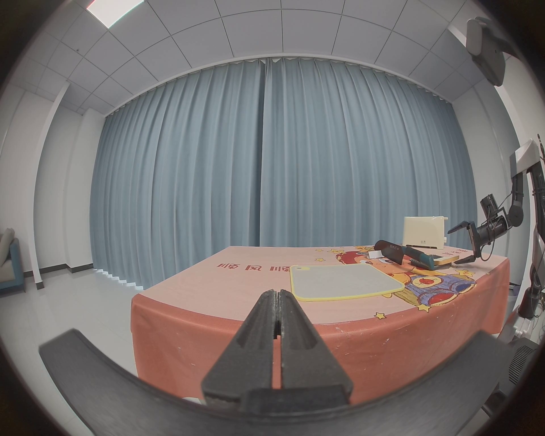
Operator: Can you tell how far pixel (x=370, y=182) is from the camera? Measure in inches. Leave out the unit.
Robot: 45.5
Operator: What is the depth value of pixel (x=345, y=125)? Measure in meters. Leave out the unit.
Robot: 1.174
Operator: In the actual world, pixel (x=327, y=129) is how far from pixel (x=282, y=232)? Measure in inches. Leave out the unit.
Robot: 40.4
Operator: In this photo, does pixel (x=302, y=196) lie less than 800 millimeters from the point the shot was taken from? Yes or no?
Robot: No
